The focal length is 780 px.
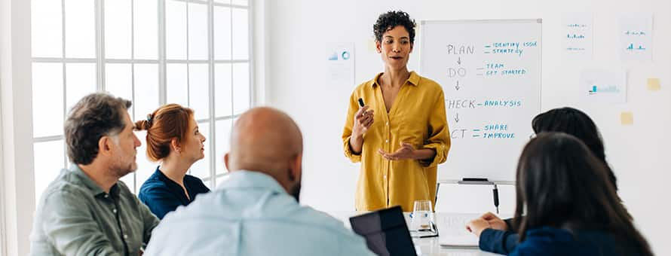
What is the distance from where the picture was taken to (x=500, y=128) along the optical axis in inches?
202

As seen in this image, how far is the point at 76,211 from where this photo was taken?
88.2 inches

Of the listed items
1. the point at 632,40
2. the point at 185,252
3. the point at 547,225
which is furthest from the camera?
the point at 632,40

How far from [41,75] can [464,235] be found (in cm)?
196

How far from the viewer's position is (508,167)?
515cm

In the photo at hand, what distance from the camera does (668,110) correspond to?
5055 millimetres

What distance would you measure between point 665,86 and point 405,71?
6.99 ft

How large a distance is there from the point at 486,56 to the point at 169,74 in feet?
6.75

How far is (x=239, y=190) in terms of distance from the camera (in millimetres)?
1601

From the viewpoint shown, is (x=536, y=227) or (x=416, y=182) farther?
(x=416, y=182)

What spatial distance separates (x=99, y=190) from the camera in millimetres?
2357

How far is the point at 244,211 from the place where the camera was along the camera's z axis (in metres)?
1.55

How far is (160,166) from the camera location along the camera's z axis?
10.1 feet

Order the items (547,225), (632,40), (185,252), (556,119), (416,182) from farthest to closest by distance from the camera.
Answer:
(632,40) → (416,182) → (556,119) → (547,225) → (185,252)

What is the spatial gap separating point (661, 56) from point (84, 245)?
4.08 metres

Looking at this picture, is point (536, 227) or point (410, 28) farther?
point (410, 28)

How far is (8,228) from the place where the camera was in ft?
10.6

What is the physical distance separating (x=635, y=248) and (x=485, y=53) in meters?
3.37

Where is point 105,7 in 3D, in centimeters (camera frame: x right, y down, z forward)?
(-115, -60, 389)

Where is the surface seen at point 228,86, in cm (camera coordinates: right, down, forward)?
(-74, -29, 536)

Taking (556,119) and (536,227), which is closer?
(536,227)

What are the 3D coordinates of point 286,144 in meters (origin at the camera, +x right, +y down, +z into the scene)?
(-0.11, 0.03, 1.66)

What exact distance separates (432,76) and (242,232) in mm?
3808
